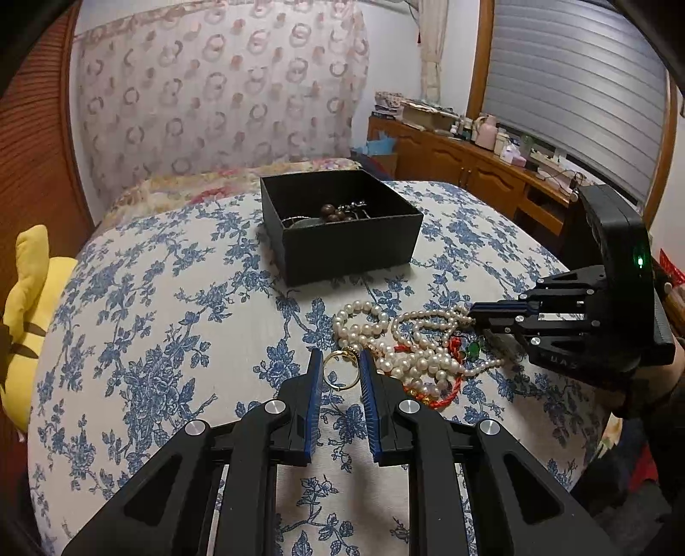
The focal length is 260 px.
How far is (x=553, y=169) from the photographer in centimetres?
110.0

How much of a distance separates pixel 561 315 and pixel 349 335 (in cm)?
25.6

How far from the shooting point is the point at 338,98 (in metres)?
1.712

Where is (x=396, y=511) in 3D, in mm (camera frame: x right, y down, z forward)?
(29, 119, 103)

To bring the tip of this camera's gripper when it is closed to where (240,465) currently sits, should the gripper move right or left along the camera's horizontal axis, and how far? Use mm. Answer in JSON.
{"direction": "left", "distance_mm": 25}

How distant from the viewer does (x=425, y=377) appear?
0.168 m

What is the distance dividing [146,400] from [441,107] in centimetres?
205.6

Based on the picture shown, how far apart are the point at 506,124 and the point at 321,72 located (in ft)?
4.707

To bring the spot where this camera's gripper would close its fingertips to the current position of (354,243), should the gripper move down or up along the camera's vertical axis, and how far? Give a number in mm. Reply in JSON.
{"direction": "up", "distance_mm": 74}

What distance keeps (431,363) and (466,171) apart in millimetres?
1550

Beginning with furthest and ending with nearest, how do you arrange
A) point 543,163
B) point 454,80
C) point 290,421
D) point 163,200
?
point 454,80
point 543,163
point 163,200
point 290,421

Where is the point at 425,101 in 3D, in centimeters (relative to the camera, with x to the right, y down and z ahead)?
(63.3, -144.4, 155.2)

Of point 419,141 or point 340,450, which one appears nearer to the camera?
point 340,450

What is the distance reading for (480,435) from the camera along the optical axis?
61mm

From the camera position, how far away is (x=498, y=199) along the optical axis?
118.7 centimetres

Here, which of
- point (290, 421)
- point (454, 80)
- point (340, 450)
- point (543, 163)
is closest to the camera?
point (290, 421)

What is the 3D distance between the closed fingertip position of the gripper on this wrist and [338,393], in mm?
39

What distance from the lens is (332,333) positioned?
0.191 meters

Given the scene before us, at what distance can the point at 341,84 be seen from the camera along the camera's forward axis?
64.20 inches

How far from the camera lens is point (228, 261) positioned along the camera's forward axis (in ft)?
0.793

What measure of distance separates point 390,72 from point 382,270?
2.417 metres

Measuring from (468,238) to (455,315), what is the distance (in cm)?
16.1

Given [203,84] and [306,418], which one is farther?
[203,84]

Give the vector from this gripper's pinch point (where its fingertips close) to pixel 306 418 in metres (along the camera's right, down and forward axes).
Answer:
(-0.011, 0.005, -0.056)

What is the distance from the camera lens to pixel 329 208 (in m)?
0.258

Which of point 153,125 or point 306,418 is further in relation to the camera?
point 153,125

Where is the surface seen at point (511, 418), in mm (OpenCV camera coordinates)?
(121, 92, 143)
